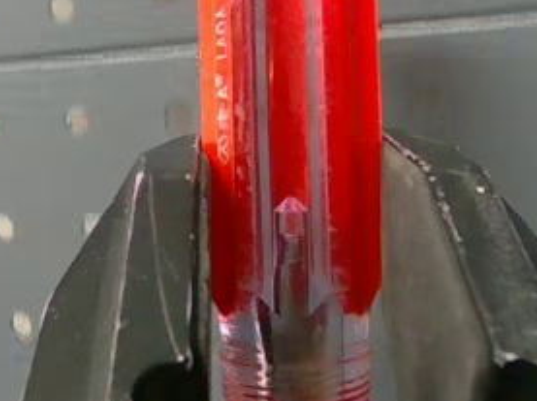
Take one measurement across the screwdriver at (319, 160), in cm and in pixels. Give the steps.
Real size ≈ 2.1 cm
Opposite edges: (209, 164), (381, 158)
Size in pixels = √((381 − 209)² + (164 − 158)²) = 172 px
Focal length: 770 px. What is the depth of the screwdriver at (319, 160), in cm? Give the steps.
Depth = focal length × real size / size in pixels = 770 × 2.1 / 172 = 9.4 cm
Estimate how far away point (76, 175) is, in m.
0.162
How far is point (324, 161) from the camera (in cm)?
9.1
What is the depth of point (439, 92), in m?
0.137
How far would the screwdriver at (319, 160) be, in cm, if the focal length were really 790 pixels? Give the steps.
Depth = focal length × real size / size in pixels = 790 × 2.1 / 172 = 9.6 cm
